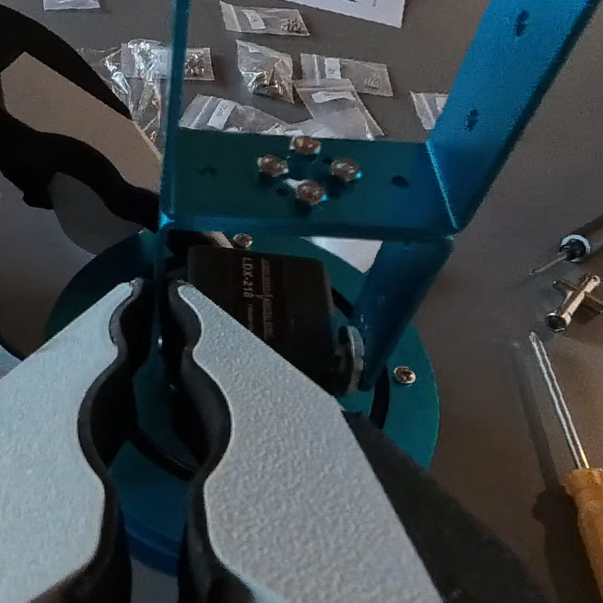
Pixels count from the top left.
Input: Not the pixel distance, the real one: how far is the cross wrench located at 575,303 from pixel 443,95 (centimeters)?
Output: 19.0 centimeters
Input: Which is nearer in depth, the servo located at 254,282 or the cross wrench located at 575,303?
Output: The servo
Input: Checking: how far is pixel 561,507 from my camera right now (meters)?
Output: 0.282 meters
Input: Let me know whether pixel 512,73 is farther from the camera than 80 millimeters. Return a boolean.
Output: True
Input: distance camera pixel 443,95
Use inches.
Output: 18.7 inches
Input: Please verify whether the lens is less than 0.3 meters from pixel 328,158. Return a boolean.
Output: True
